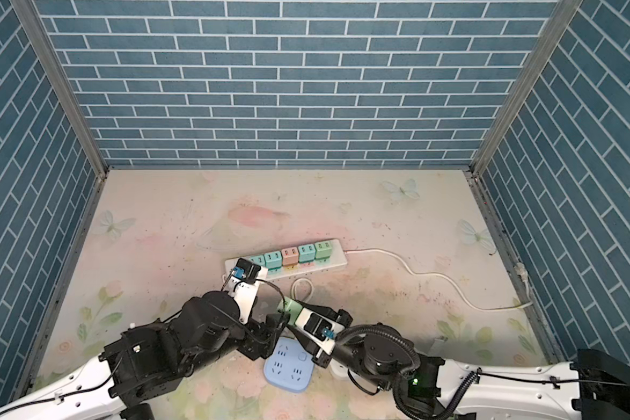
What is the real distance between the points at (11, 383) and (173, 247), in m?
0.45
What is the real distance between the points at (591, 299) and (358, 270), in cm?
48.7
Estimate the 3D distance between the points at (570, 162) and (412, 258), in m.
0.41
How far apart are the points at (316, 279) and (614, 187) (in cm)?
63.4
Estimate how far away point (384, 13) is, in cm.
90.2
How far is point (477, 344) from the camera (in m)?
0.89
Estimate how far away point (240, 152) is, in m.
1.23
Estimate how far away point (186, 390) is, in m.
0.82
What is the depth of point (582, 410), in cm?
44.3
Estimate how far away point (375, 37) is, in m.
0.95
